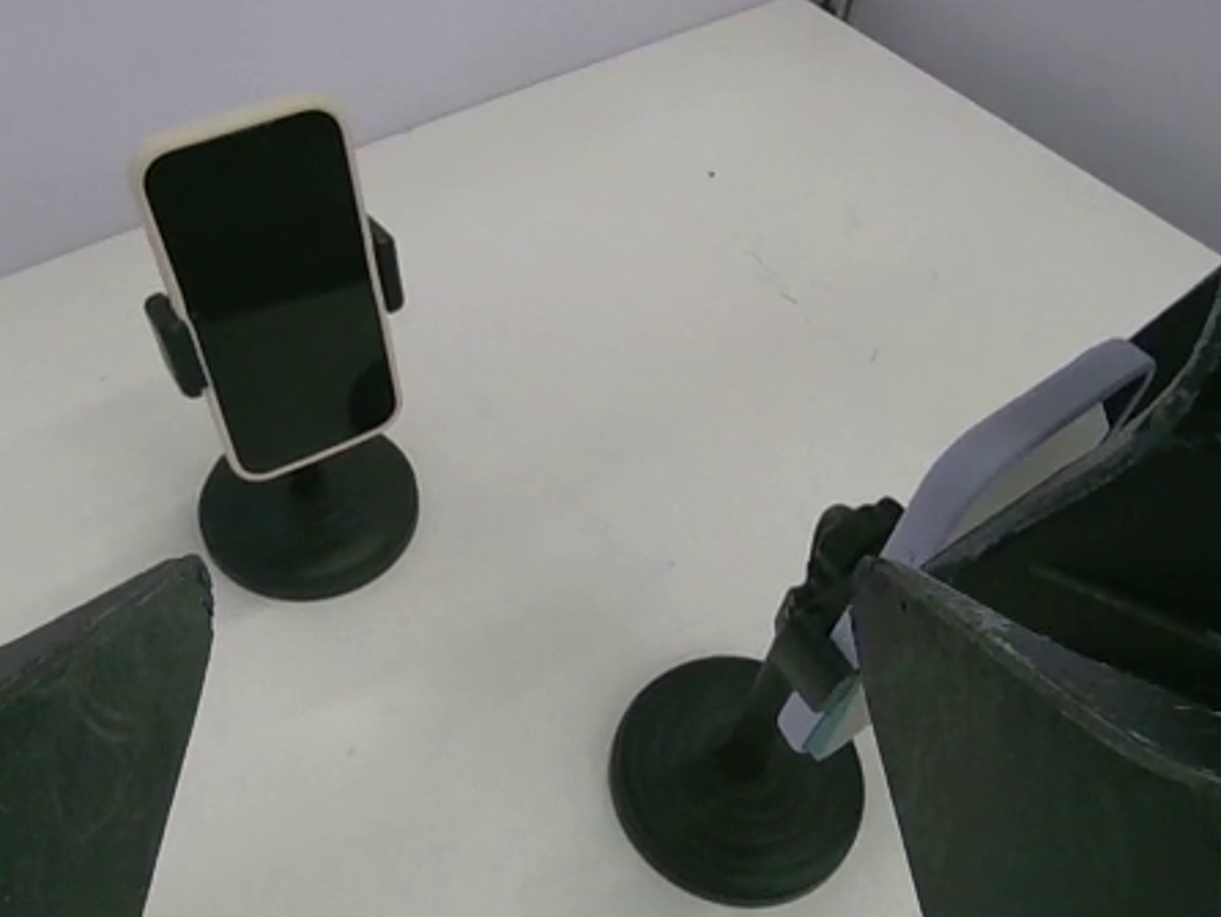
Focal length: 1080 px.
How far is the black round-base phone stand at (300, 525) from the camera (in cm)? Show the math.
Physical size: about 10.8 cm
Opposite edges: (204, 539), (418, 508)
Apparent size = sqrt((418 - 204)^2 + (539 - 508)^2) = 216 px
Depth = focal length * physical size / apparent size = 1080 * 10.8 / 216 = 54.0 cm
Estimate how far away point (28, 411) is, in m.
0.598
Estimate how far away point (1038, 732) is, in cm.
9.5
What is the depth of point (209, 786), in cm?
47.0
